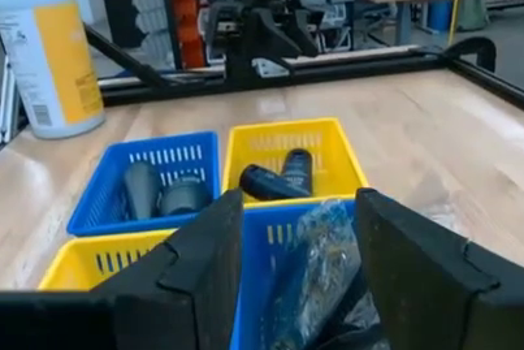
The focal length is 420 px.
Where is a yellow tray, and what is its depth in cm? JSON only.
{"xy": [262, 143], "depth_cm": 44.5}
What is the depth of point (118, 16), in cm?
411.2
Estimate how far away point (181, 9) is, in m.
2.652
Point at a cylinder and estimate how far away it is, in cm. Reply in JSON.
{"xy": [34, 7], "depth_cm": 54.1}
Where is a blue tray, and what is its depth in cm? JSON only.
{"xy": [183, 155], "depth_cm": 44.1}
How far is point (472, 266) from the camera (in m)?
0.065
